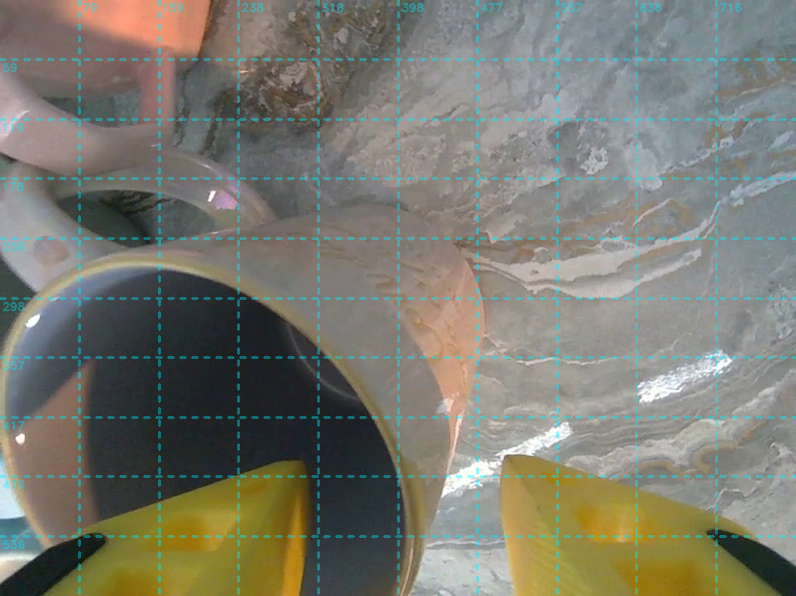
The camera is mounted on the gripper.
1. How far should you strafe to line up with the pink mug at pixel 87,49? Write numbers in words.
Left by three inches
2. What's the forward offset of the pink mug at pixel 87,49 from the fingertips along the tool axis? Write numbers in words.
Three inches
